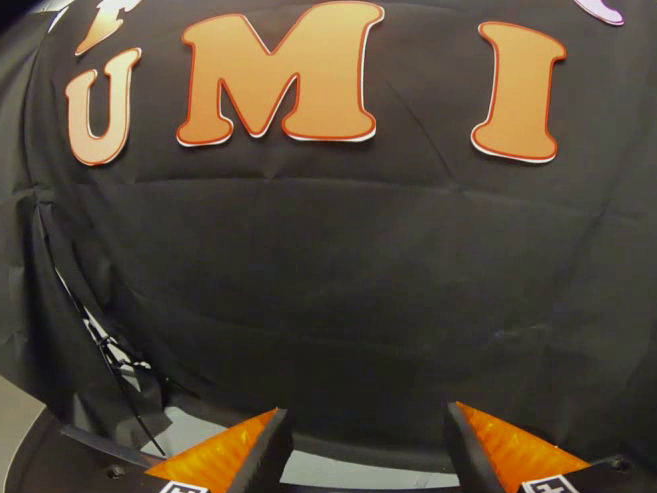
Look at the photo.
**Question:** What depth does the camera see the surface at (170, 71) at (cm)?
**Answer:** approximately 51 cm

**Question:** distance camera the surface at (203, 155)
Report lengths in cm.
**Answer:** approximately 58 cm

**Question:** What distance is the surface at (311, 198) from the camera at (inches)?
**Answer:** approximately 23 in

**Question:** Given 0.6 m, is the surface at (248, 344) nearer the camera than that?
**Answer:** no

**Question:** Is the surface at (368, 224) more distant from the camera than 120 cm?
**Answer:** no

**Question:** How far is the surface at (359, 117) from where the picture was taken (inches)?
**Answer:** approximately 20 in

